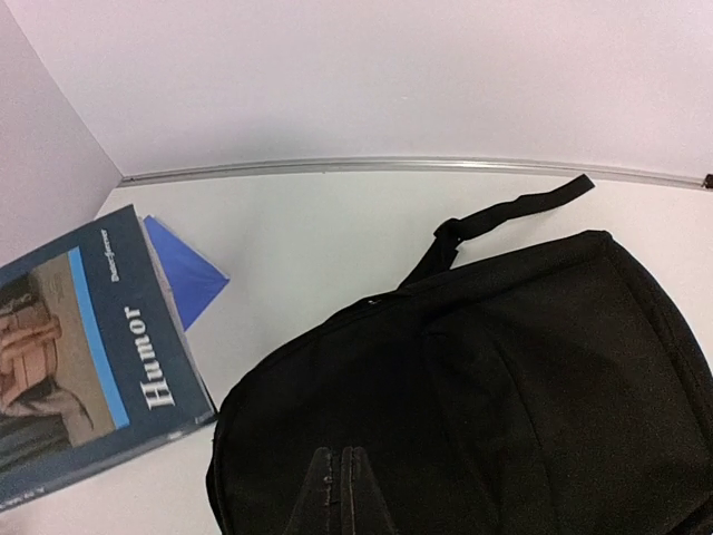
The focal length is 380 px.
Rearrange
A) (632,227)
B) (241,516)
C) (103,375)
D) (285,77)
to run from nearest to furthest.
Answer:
(103,375) → (241,516) → (632,227) → (285,77)

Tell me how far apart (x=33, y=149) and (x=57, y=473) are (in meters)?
0.626

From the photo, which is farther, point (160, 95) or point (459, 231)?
point (160, 95)

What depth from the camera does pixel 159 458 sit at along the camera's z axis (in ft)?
1.185

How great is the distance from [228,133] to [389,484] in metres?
0.613

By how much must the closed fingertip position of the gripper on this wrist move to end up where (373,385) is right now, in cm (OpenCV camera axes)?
(1.7, 3.7, 18.8)

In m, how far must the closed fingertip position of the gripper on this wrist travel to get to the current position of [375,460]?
0.184

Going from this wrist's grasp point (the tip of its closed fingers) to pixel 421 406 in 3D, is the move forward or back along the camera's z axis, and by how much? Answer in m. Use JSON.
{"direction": "forward", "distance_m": 0.175}

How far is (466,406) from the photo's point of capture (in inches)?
10.22

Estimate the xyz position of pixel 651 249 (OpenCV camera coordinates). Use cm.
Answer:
(37.5, -2.4, 37.5)

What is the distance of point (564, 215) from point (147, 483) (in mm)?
592

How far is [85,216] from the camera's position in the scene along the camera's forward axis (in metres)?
0.649

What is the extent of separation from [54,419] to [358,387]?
219mm

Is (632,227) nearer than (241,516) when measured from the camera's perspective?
No

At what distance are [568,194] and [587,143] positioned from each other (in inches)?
3.78

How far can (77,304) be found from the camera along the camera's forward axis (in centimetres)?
22.4

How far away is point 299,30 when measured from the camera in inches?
16.48

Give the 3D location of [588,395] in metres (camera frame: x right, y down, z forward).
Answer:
(0.180, 0.095, 0.239)

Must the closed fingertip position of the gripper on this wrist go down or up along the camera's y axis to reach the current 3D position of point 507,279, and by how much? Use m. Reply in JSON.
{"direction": "up", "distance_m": 0.042}

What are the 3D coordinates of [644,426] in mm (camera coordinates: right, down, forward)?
(224, 120, 214)

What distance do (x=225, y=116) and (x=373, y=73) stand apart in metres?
0.250

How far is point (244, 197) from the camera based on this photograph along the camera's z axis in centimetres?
56.4

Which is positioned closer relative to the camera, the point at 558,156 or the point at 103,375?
the point at 103,375

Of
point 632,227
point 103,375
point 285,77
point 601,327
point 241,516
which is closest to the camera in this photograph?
point 103,375

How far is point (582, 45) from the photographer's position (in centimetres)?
34.5

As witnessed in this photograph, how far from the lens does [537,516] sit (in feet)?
0.674

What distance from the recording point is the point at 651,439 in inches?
8.17
